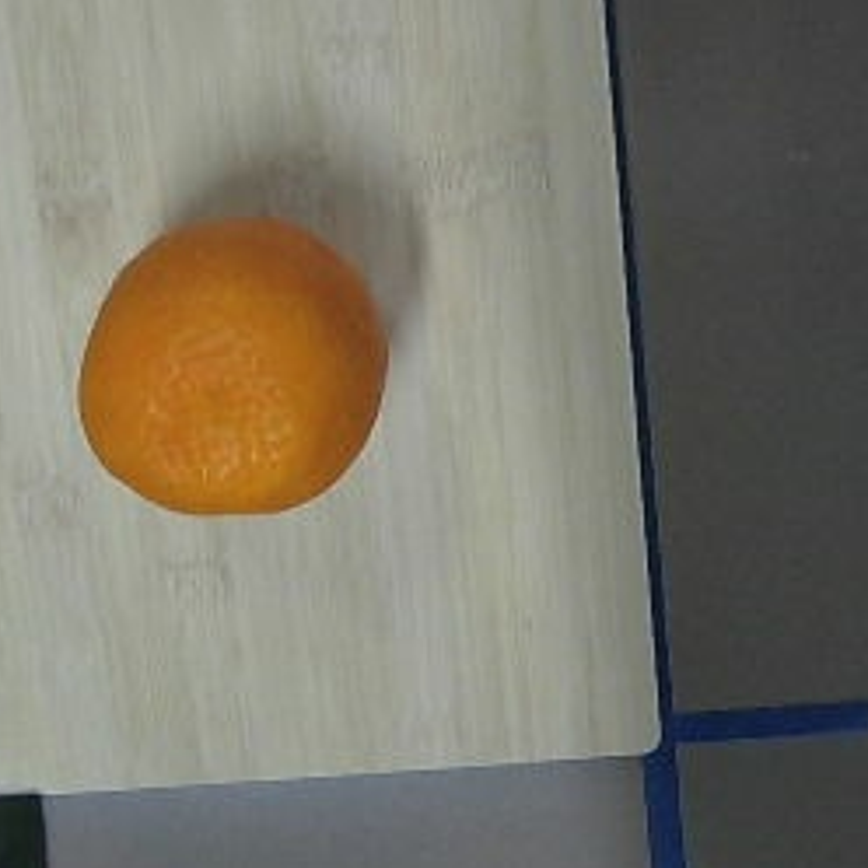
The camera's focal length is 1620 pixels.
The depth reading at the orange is 36 cm.
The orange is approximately 7 cm in width.
